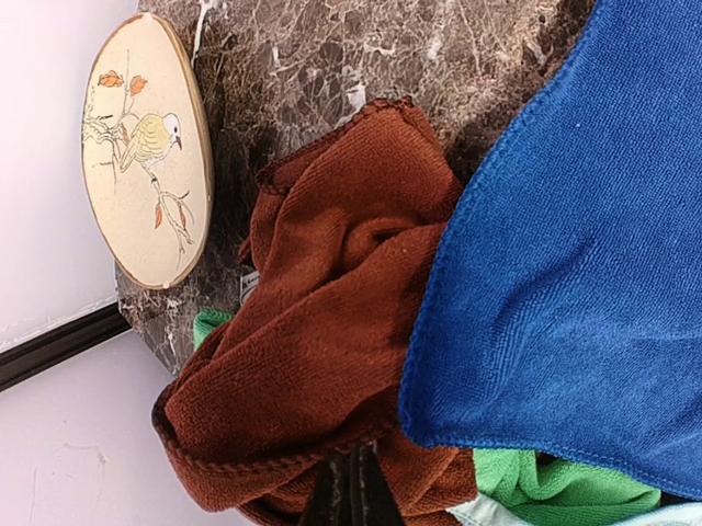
camera to point (301, 341) distance pls
11.7 cm.
Work out how much farther point (472, 43) lies from the camera than point (608, 37) does.
3.2 cm.
Between point (331, 267) and point (472, 43), what's the distance?
10.3 cm.
Is point (331, 267) or point (358, 421) the nearer one?
Point (358, 421).
How far does the camera sit from point (431, 219)?
13.6 cm.
